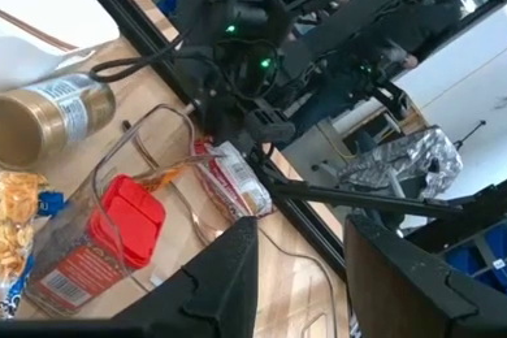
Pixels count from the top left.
In the frame, the red square lid @ (134, 209) relative to the gold-lidded jar @ (37, 118) is on the right.
Gripper direction (vertical, image) to get closer to the red-lidded spice jar @ (82, 265): down.
To get to the spot where the red square lid @ (134, 209) is, the red-lidded spice jar @ (82, 265) should go, by the camera's axes, 2.3 centimetres to the right, 3.2 centimetres up and 3.0 centimetres forward.
Sliding the gold-lidded jar @ (37, 118) over to the red square lid @ (134, 209) would move it in the image in this vertical direction: down.
